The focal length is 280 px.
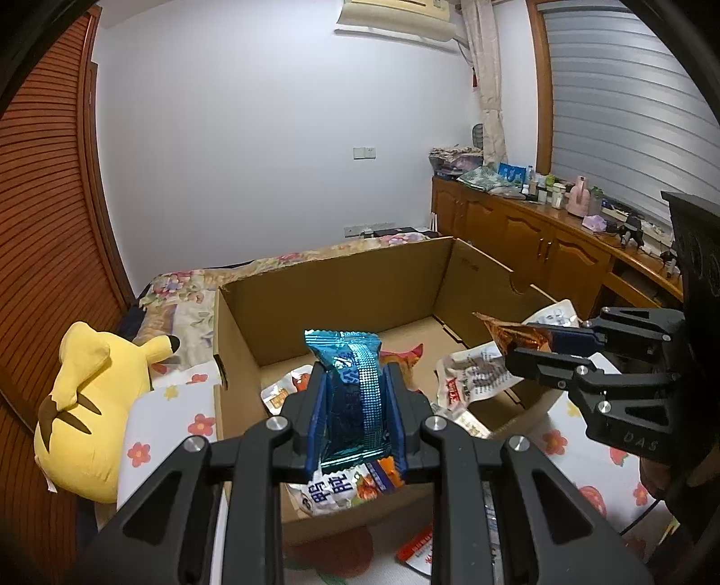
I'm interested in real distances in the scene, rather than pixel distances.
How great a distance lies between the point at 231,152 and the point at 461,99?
6.039ft

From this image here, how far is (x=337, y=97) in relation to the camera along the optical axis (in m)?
1.53

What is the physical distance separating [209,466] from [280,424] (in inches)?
1.06

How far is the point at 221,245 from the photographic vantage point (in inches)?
71.60

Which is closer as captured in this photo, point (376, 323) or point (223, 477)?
point (223, 477)

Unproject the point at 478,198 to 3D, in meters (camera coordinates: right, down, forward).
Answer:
(0.799, -0.670, 1.641)

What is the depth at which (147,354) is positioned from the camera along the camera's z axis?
507 mm

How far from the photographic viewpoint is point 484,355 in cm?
25.9

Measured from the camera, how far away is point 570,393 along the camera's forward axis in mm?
104

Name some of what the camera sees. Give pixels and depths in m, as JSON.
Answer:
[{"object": "box", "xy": [360, 288], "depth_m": 0.335}, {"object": "upright blue packet", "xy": [353, 392], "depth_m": 0.112}]

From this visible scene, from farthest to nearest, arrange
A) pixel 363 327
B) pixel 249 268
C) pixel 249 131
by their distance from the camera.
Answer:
pixel 249 131, pixel 249 268, pixel 363 327

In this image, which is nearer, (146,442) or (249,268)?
(146,442)

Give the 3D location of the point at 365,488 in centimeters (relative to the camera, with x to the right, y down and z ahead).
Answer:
(0.6, 15.3, 18.5)

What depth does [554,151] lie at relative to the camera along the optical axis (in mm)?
1325

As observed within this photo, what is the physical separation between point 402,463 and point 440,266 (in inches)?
12.96

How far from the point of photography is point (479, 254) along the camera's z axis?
31.5 centimetres

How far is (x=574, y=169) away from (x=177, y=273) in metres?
2.35

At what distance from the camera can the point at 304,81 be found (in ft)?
4.59
